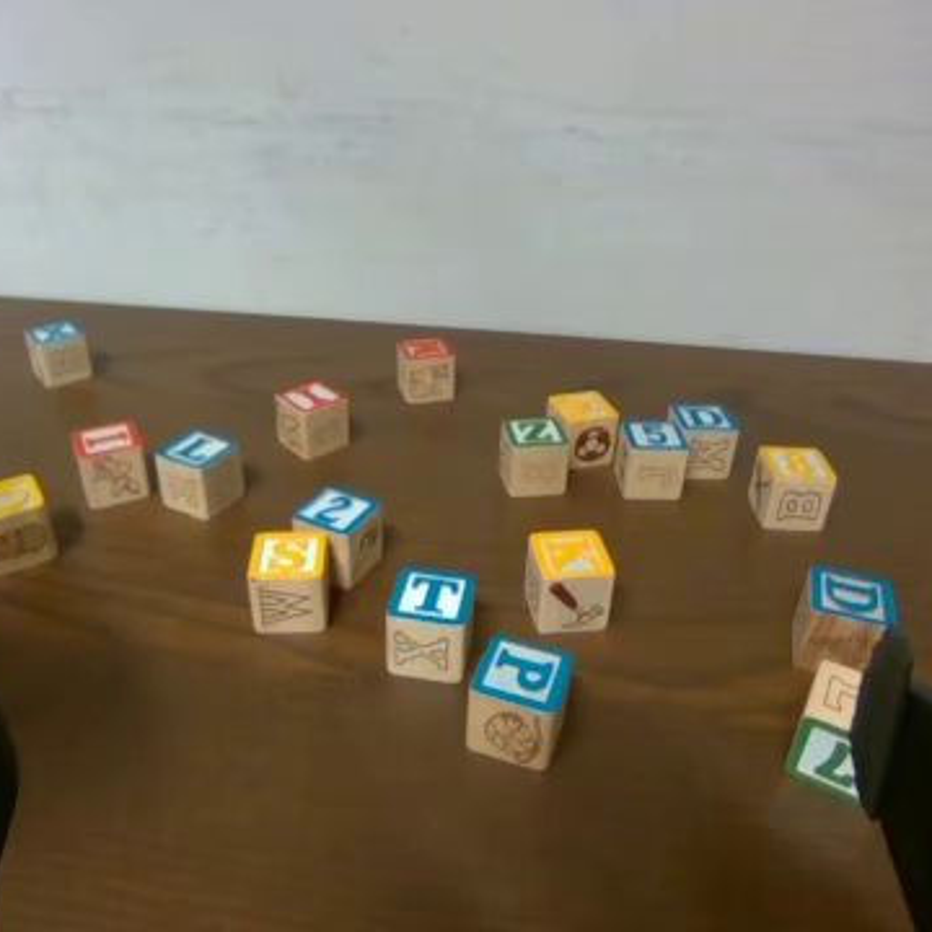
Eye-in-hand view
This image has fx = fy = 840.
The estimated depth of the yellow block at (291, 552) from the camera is 346 millimetres.
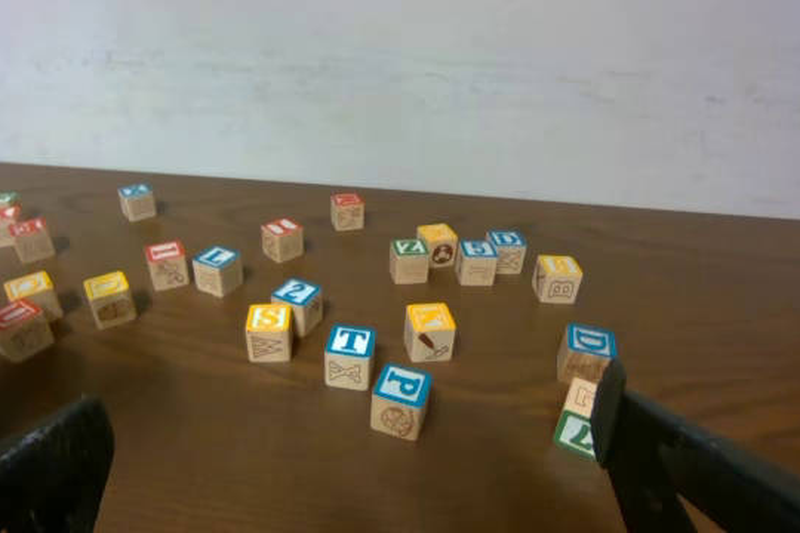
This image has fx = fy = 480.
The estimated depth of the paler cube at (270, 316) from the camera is 346 millimetres.
